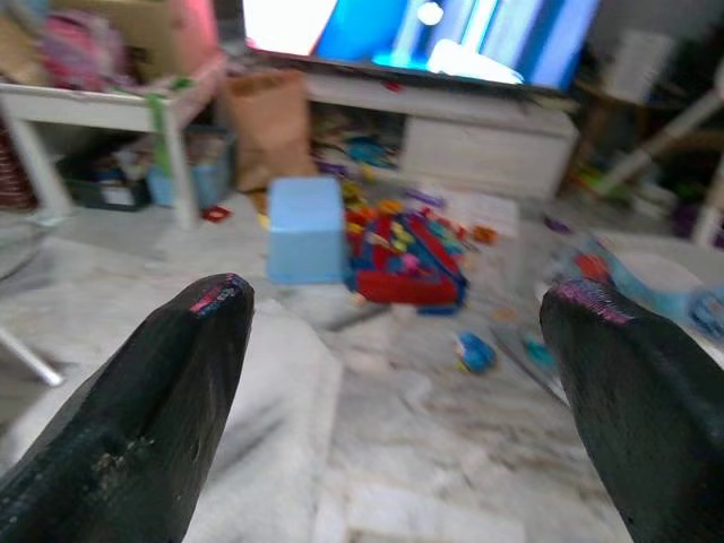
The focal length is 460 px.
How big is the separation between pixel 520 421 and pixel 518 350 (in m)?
0.19

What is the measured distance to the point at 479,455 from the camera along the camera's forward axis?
0.92 meters

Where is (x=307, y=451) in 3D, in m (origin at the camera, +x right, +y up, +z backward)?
(-0.104, -0.371, -0.905)

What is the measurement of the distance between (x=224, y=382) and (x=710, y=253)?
4.256ft

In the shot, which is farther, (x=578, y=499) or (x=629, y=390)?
(x=578, y=499)

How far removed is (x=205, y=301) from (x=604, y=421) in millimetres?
73

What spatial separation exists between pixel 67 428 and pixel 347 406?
97.1 cm

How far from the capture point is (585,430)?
0.282 ft

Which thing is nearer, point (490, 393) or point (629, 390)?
point (629, 390)

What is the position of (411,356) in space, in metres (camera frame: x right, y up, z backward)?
(0.125, -0.221, -1.099)

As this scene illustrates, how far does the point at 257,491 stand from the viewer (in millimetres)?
844

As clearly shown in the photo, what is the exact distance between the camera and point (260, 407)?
971mm

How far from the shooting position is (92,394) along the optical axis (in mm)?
61

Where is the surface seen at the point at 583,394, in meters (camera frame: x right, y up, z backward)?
(0.042, -0.024, -0.086)

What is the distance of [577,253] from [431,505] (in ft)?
2.25

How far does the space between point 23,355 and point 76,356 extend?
0.12m

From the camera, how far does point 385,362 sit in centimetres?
107.9

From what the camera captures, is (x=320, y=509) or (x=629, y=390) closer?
(x=629, y=390)

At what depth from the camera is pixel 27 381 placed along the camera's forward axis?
97.4 cm

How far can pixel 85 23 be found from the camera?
116.4 cm

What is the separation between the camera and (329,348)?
110.2 cm
